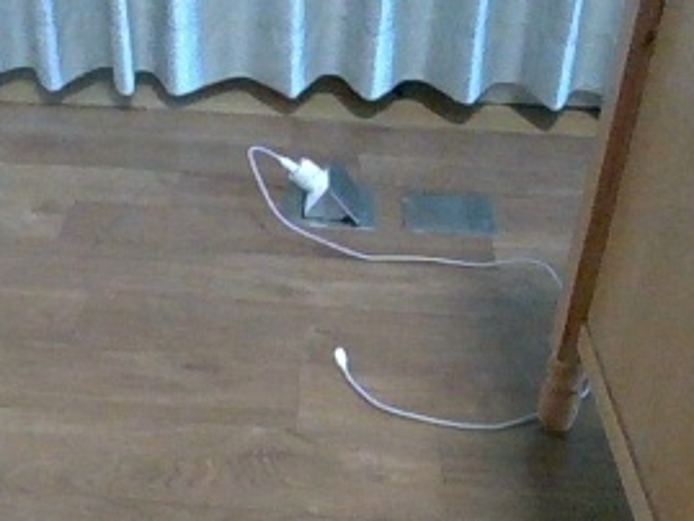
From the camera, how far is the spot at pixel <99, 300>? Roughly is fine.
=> I'd say 1145 mm.
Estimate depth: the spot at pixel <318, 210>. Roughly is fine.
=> It's roughly 1377 mm from the lens.
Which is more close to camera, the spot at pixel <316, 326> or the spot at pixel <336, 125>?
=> I'd say the spot at pixel <316, 326>.
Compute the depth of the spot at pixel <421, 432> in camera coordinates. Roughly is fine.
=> I'd estimate 997 mm.
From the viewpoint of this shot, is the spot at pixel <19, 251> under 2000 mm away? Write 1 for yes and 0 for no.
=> 1
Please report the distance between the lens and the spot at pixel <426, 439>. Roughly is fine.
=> Approximately 986 mm.
